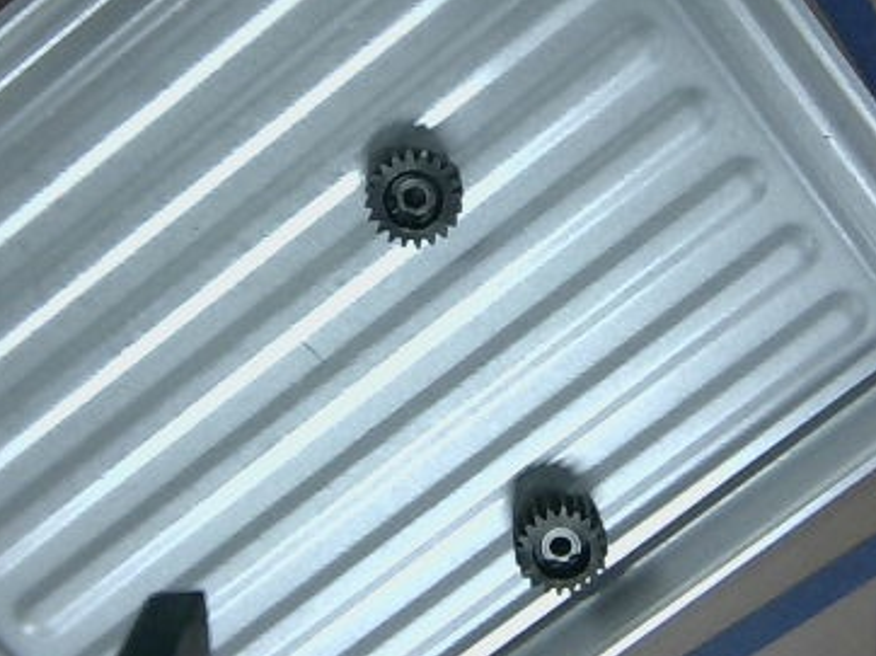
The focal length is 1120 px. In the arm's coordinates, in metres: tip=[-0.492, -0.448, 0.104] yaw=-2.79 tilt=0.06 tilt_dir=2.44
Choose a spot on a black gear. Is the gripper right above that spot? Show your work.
Black gear: pixel (415, 185)
Spot straight below the gripper: (495, 397)
Error right in the picture ≈ -0.017 m
Error up in the picture ≈ 0.051 m
Picture right, in the arm's axes = (cos(yaw), sin(yaw)) = (cos(-2.79), sin(-2.79)) = (-0.939, -0.344)
Picture up, in the arm's axes = (-sin(yaw), cos(yaw)) = (0.344, -0.939)
Move = error right · picture right + error up · picture up = -0.017 · (-0.939, -0.344) + 0.051 · (0.344, -0.939) = (0.034, -0.042) m
Goal = tip + move = (-0.492, -0.448) + (0.034, -0.042) = (-0.458, -0.490) m
Length of the move = √(0.034² + (-0.042)²) = 0.054 m
Lined up (within 0.02 m)? 0.054 ≥ 0.02, so no
